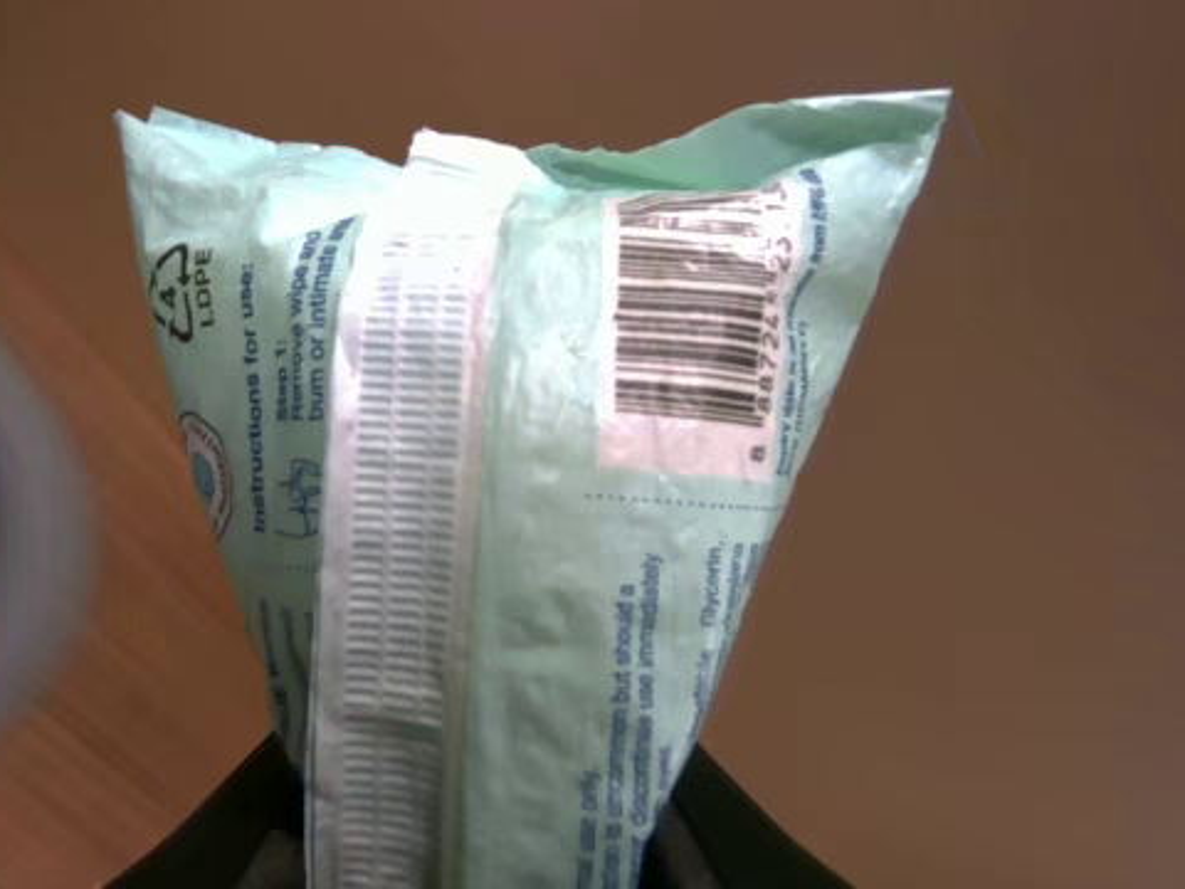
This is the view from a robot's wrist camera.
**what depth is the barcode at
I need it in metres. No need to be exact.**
0.07 meters.

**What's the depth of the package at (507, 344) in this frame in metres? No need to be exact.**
0.06 meters.

